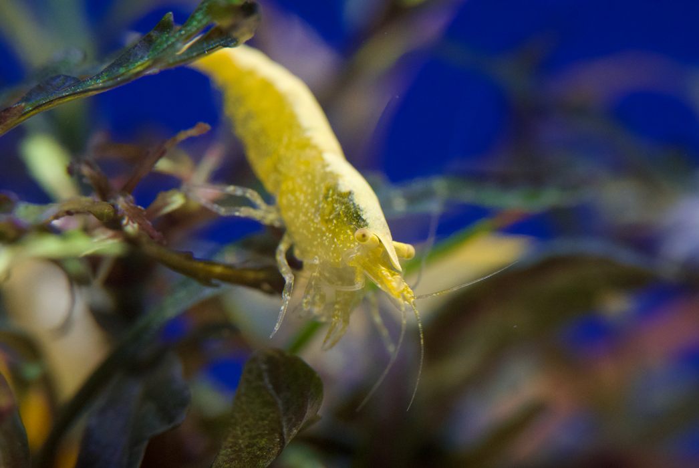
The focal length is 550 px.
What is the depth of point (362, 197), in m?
0.027
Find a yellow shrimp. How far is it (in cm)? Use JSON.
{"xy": [306, 191], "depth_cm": 2.8}
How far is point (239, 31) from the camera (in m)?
0.021
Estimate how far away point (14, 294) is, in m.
0.035
